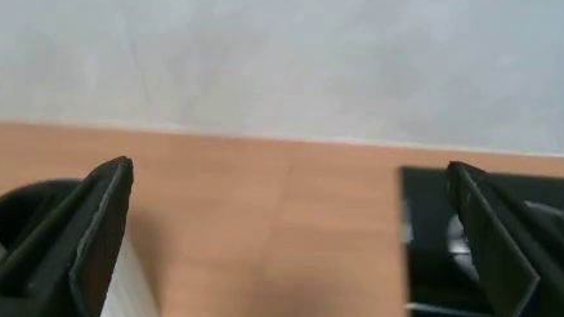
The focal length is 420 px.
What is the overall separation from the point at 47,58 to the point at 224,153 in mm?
422

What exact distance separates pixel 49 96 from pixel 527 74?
0.94 meters

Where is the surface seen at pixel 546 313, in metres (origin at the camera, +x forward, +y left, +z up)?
(0.083, -0.052, -0.031)

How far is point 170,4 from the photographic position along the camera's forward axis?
0.74 metres

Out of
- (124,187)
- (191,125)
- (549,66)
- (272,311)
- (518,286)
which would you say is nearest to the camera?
(518,286)

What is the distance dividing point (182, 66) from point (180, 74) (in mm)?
17

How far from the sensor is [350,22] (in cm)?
70.6

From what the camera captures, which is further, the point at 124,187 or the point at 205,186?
the point at 205,186

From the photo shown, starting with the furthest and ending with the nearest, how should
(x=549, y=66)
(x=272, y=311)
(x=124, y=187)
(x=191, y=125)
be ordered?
(x=191, y=125) > (x=549, y=66) > (x=272, y=311) > (x=124, y=187)

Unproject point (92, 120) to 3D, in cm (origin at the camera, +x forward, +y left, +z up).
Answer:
(92.3, 42.9, 8.5)

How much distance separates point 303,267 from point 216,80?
0.41 metres

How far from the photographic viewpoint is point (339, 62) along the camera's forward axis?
2.452ft

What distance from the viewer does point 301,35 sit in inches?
28.82

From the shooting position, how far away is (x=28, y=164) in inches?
33.03

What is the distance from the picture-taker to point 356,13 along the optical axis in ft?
2.29

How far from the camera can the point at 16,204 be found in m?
0.41

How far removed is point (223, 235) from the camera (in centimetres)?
63.6

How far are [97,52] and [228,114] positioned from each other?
285 millimetres

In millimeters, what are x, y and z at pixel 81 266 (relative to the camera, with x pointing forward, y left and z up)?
(86, 43, -23)

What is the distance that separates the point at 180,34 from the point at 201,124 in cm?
19.0

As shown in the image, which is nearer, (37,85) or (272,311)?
(272,311)

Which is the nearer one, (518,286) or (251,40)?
(518,286)

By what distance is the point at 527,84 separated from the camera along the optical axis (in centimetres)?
71.6
